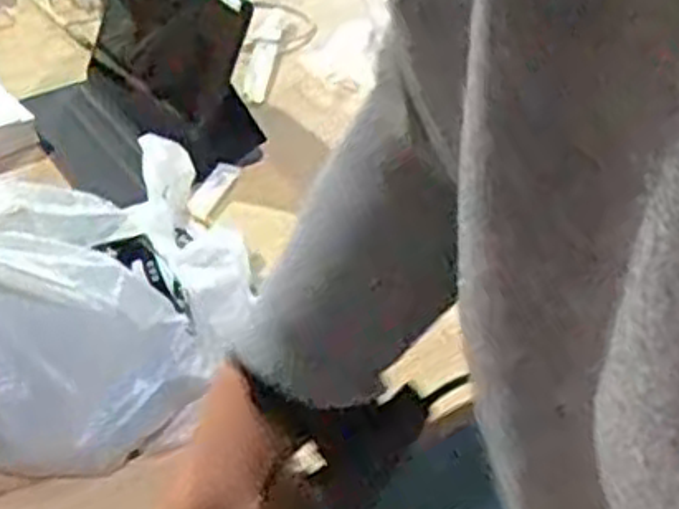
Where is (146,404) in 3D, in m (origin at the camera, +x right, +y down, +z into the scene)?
(-0.136, 0.105, 0.692)

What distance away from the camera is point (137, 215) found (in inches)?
32.98

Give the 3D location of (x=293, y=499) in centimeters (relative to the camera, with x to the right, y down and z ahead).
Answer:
(-2.5, 12.6, 52.0)

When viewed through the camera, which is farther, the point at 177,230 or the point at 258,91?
the point at 258,91

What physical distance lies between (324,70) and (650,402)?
3.089 feet

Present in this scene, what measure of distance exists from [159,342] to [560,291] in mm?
446

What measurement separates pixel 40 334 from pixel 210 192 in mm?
331

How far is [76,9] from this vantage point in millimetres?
1332

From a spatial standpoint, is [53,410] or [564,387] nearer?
[564,387]

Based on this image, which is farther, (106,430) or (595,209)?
(106,430)

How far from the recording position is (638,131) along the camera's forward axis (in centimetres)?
24.9

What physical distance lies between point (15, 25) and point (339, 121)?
52.0 centimetres

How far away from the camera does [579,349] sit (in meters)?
0.307

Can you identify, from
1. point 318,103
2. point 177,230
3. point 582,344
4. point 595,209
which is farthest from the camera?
point 318,103

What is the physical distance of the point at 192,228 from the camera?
85.0 cm

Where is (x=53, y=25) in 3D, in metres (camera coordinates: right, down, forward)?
(-0.384, -0.307, 1.292)

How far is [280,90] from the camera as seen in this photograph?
3.707ft

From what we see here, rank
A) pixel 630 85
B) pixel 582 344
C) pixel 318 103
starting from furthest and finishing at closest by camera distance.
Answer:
pixel 318 103
pixel 582 344
pixel 630 85

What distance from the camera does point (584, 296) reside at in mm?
293

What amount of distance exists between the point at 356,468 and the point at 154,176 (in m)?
0.427

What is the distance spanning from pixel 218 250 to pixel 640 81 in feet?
1.986

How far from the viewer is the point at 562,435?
0.331 m

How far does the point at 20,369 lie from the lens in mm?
661
